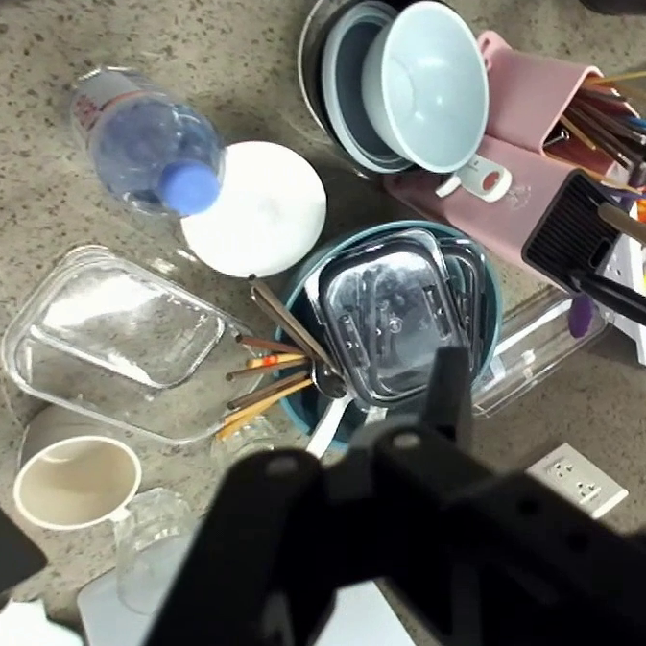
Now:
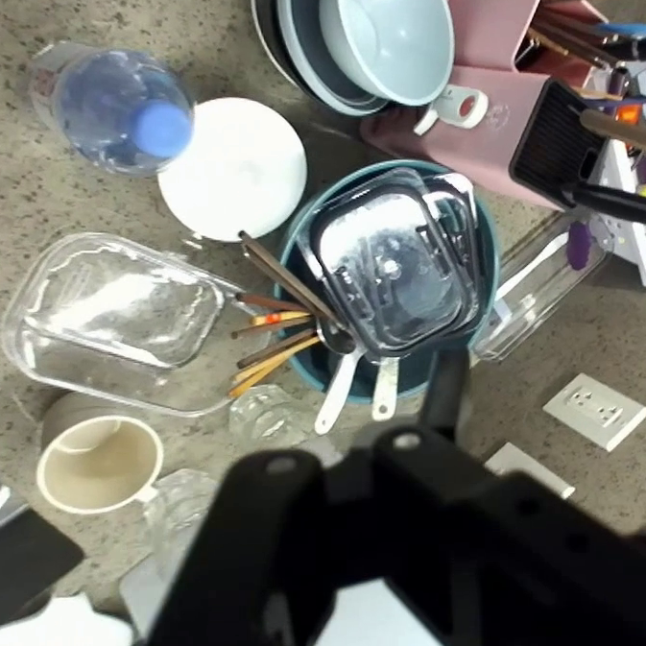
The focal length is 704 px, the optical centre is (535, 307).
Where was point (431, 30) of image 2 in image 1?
[467, 101]
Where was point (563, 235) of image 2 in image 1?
[567, 302]
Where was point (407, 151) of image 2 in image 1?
[426, 207]
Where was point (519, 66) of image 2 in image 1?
[547, 149]
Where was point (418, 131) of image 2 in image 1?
[439, 194]
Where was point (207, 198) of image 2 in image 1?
[224, 235]
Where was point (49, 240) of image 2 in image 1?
[64, 253]
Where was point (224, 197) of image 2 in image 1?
[240, 235]
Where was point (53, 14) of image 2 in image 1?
[105, 41]
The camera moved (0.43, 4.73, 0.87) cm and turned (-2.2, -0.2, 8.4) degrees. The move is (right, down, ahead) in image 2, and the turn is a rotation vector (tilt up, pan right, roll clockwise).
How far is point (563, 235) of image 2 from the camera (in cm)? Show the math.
Match in image 1: (567, 302)
Lens distortion: small
Corrected for the turn = (567, 302) rotated by (2.2, 0.2, -8.4) degrees = (566, 270)
Parallax in y = 270 - 235 = 35 px
Pixels from centre = 270 - 307 = -37 px
Depth = (focal length × move down - pixels from centre × move ahead) / parallax = (704 × 4.73 - (-37) × 0.87) / 35 = (3329.92 - (-32.19)) / 35 = 3362.11 / 35 = 96.1 cm
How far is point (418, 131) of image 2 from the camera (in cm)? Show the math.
Match in image 1: (439, 194)
Lens distortion: small
Corrected for the turn = (439, 194) rotated by (2.2, 0.2, -8.4) degrees = (423, 181)
Parallax in y = 181 - 131 = 50 px
Pixels from centre = 181 - 307 = -126 px
Depth = (focal length × move down - pixels from centre × move ahead) / parallax = (704 × 4.73 - (-126) × 0.87) / 50 = (3329.92 - (-109.62)) / 50 = 3439.54 / 50 = 68.8 cm
